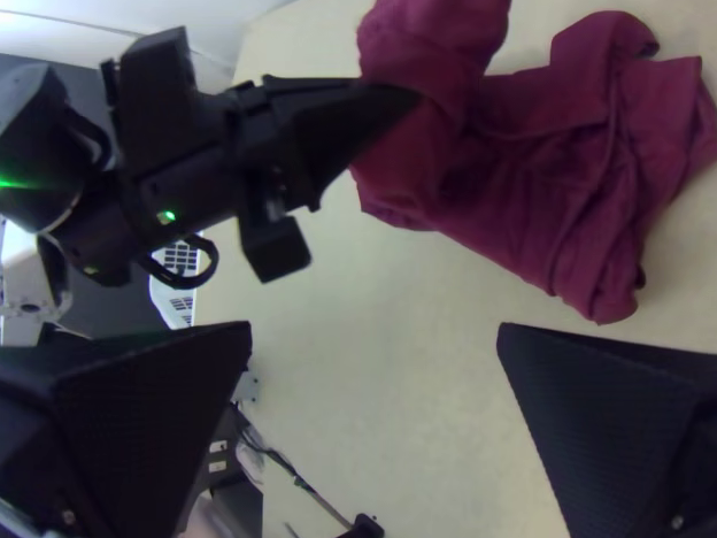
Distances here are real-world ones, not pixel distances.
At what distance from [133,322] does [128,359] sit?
1.710m

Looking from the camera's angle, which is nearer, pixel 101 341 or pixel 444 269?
pixel 101 341

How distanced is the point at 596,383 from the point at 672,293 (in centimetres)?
24.0

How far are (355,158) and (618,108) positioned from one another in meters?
0.192

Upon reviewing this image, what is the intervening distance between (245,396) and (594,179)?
2.003 feet

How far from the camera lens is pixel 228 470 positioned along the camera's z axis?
2.170 m

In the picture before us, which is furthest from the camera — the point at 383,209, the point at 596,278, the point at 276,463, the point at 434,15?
the point at 276,463

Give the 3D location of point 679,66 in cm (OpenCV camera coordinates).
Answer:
(22.2, -13.5, 17.7)

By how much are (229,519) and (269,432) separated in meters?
1.730

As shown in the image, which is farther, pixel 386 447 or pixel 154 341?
pixel 386 447

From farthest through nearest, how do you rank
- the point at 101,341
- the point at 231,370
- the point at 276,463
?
the point at 276,463, the point at 231,370, the point at 101,341

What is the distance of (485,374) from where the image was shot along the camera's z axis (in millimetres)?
336

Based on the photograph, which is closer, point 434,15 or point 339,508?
point 434,15

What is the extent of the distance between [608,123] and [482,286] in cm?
17.8

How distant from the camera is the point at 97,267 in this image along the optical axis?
176mm

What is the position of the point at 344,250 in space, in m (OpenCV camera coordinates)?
(-0.017, -0.023, 0.474)

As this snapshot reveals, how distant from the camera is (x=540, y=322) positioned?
29.8 cm

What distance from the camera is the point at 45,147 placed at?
125mm

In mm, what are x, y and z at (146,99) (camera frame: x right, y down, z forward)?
(-91, -69, 139)

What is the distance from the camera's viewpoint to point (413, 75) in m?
0.182

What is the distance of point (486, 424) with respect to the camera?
333 millimetres

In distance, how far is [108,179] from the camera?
0.162m

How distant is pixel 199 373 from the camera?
0.264ft
